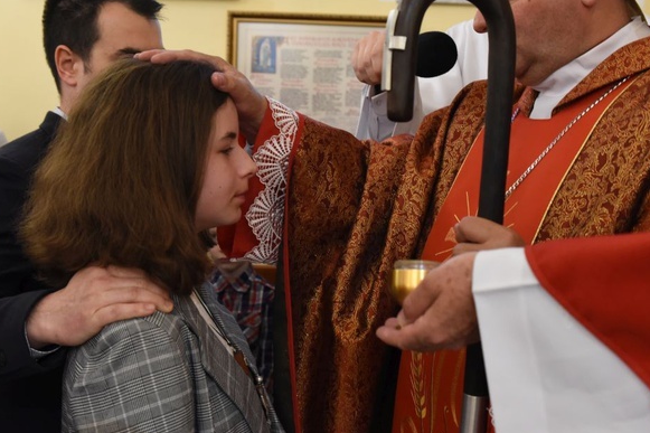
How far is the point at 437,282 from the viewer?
1.42 meters

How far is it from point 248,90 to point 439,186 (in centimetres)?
50

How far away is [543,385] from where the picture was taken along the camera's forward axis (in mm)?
1386

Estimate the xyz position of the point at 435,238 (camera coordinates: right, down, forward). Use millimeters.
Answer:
(250, 51, 2047)

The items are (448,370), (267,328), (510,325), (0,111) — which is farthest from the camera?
(0,111)

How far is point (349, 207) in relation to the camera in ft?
7.05

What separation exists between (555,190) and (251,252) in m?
0.72

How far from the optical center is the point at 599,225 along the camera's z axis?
1.73m

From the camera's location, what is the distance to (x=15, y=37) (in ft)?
18.7

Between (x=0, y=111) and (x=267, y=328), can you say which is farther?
(x=0, y=111)

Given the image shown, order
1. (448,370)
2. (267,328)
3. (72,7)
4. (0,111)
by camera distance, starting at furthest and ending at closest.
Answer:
1. (0,111)
2. (267,328)
3. (72,7)
4. (448,370)

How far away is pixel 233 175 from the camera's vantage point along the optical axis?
1795 millimetres

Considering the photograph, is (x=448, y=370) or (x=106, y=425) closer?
(x=106, y=425)

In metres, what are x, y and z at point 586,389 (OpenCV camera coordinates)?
(0.40, 0.26, 1.38)

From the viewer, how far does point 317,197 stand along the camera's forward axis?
2.12m

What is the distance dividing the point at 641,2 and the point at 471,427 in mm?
4252

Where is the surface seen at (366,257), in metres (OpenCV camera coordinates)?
(0.10, 0.10, 2.12)

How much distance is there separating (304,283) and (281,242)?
112mm

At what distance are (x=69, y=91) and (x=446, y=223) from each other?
1065 mm

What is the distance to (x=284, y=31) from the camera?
5338mm

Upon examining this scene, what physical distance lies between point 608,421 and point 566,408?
0.06 m

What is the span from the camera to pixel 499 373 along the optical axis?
4.57 ft

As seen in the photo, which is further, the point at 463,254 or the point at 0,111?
the point at 0,111
